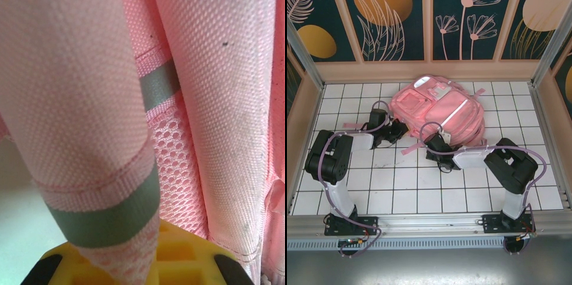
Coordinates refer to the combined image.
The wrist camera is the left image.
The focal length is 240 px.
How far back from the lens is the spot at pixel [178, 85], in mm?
83 mm
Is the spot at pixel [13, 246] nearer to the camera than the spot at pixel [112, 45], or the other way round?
The spot at pixel [112, 45]
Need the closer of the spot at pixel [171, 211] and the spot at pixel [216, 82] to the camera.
The spot at pixel [216, 82]
